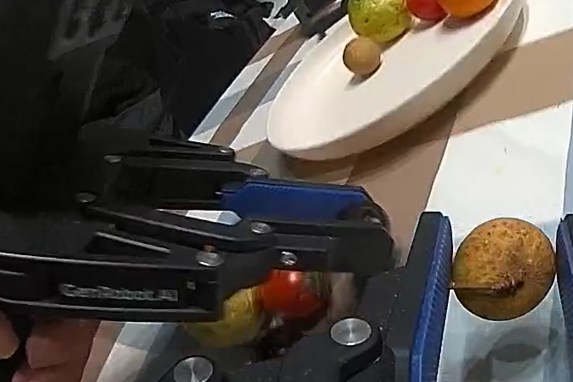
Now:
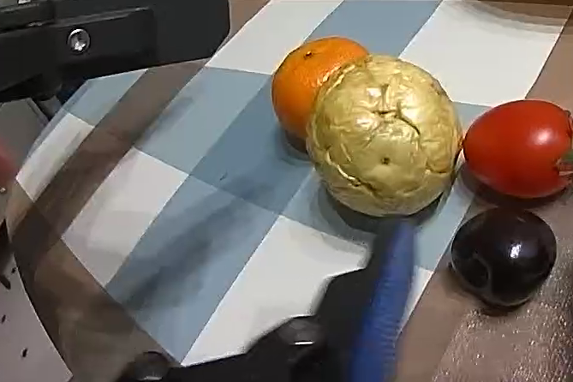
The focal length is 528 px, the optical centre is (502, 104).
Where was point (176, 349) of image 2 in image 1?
out of view
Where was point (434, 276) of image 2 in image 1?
hidden
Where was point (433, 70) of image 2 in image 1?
hidden
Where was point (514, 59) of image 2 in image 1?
hidden
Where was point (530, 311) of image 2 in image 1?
out of view
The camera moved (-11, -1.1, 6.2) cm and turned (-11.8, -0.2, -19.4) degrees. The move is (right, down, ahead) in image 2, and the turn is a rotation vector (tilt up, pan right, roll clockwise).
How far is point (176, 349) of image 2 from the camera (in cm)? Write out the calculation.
In image 1: out of view, so can't triangulate
Depth: about 13.7 cm
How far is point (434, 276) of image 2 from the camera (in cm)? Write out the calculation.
In image 1: hidden, so can't triangulate
Depth: about 14.3 cm
